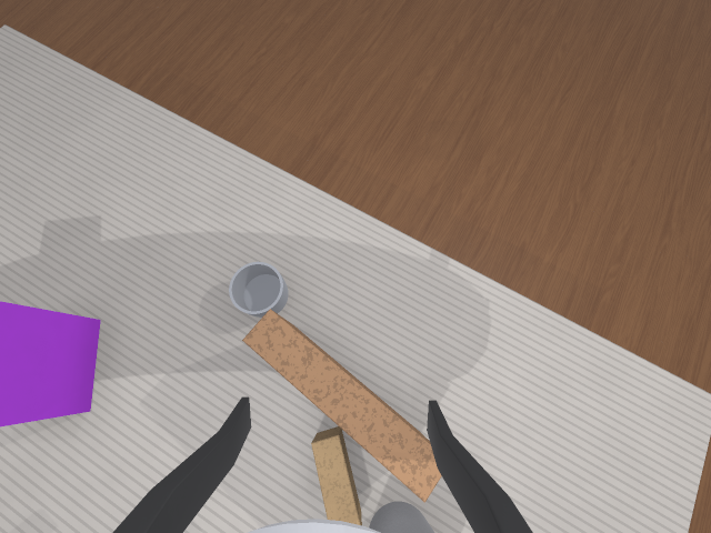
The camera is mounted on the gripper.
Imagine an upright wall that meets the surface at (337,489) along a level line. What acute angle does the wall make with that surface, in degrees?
90
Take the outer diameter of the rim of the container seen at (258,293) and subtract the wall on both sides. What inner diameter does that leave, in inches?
1.9
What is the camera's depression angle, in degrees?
73
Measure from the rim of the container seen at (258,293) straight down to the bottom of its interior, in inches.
1.3
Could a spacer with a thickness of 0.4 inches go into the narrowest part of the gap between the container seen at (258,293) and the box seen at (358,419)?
yes
